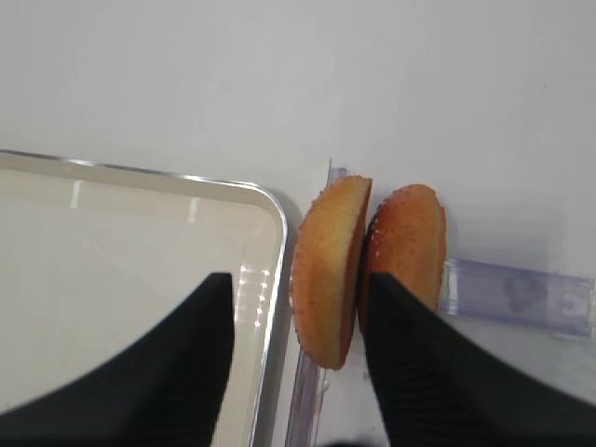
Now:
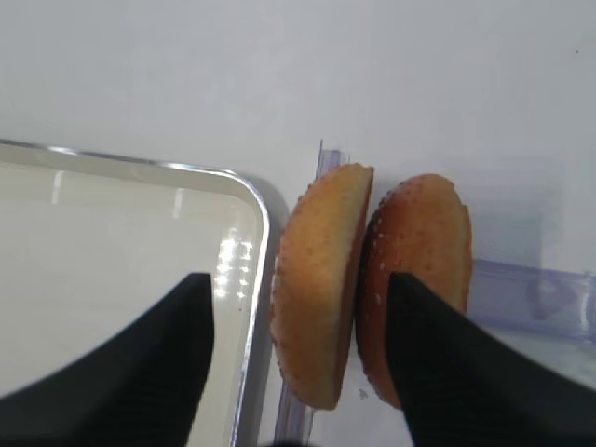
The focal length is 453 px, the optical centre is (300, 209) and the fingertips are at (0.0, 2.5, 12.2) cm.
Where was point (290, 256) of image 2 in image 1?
[305, 243]
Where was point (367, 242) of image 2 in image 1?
[367, 237]
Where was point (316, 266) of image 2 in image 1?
[325, 249]
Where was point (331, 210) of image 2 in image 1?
[337, 208]
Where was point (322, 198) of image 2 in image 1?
[330, 199]
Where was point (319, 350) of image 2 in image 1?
[328, 314]
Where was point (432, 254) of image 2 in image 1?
[415, 242]
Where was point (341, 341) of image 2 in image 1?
[345, 306]
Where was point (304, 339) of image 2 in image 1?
[315, 305]
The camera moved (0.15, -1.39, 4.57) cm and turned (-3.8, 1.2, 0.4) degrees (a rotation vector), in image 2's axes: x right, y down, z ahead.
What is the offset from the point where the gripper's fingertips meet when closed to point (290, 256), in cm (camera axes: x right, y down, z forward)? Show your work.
In image 1: (305, 243)
Lens distortion: small
Without the rotation = (305, 243) rotated by (3.8, -1.2, -0.4) degrees = (296, 213)
Parallax in y = 213 - 256 = -43 px
Pixels from centre = 213 - 209 = 4 px
Depth = (focal length · move down - pixels from centre · move ahead) / parallax = (453 · (-1.39) - 4 · 4.57) / (-43) = (-629.67 - 18.28) / (-43) = -647.95 / (-43) = 15.1 cm
Right of the camera = (x - centre x) · depth / focal length = (290 - 300) · 15.1 / 453 = -0.3 cm
Down from the camera = (y - centre y) · depth / focal length = (256 - 209) · 15.1 / 453 = 1.6 cm
From the fingertips = (right, down, depth) - fingertips = (-0.3, 1.6, 15.1) - (0.0, 2.5, 12.2) = (-0.3, -0.9, 2.9) cm
Between the fingers? no
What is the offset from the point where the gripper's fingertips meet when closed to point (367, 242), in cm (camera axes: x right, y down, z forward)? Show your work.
In image 1: (367, 237)
Lens distortion: small
Without the rotation = (367, 237) rotated by (3.8, -1.2, -0.4) degrees = (357, 206)
Parallax in y = 206 - 242 = -36 px
Pixels from centre = 206 - 209 = -3 px
Depth = (focal length · move down - pixels from centre · move ahead) / parallax = (453 · (-1.39) - (-3) · 4.57) / (-36) = (-629.67 - (-13.71)) / (-36) = -615.96 / (-36) = 17.1 cm
Right of the camera = (x - centre x) · depth / focal length = (367 - 300) · 17.1 / 453 = 2.5 cm
Down from the camera = (y - centre y) · depth / focal length = (242 - 209) · 17.1 / 453 = 1.2 cm
From the fingertips = (right, down, depth) - fingertips = (2.5, 1.2, 17.1) - (0.0, 2.5, 12.2) = (2.5, -1.3, 4.9) cm
Between the fingers? no
